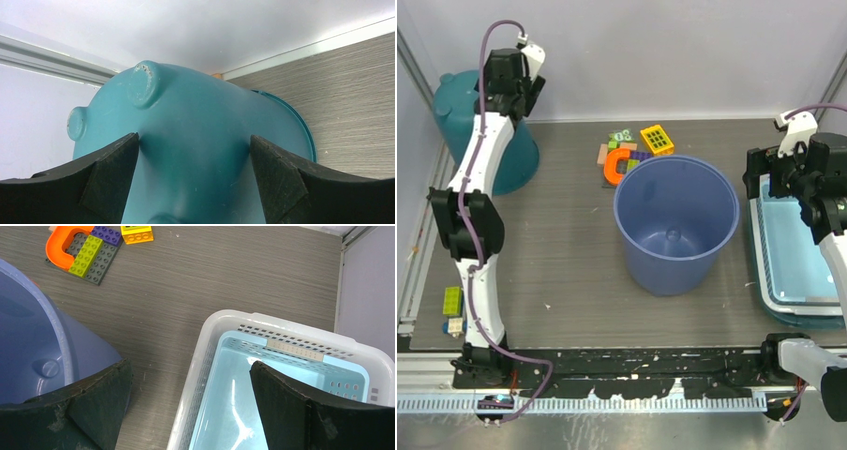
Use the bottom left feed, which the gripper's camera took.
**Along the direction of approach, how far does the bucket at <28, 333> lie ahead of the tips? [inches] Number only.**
5.1

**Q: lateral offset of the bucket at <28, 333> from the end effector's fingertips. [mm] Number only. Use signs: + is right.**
-259

